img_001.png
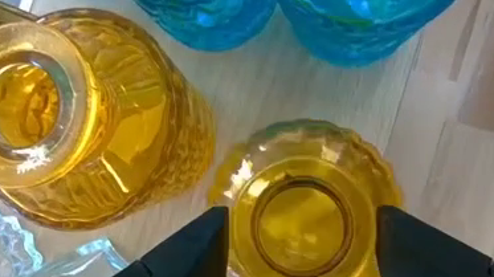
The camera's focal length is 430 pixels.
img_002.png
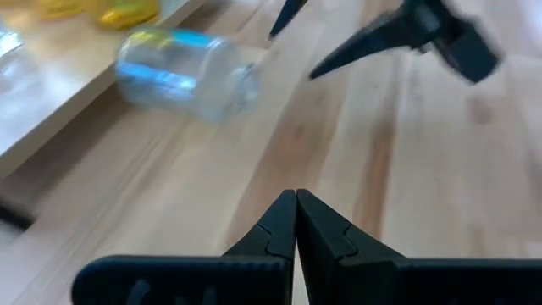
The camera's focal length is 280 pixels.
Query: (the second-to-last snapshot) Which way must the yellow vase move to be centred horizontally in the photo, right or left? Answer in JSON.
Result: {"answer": "right"}
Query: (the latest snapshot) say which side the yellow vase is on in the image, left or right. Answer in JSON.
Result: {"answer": "left"}
